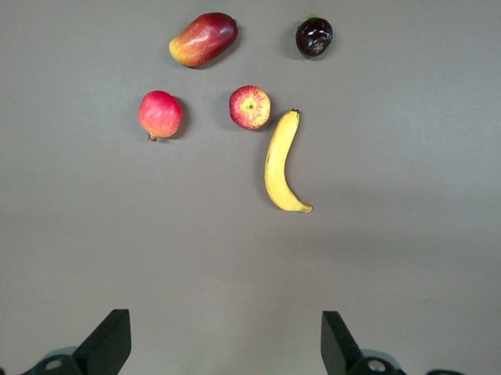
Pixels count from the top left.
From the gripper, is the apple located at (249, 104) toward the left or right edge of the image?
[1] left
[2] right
[2] right
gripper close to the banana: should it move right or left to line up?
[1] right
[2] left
[1] right
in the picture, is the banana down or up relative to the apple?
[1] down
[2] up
[1] down
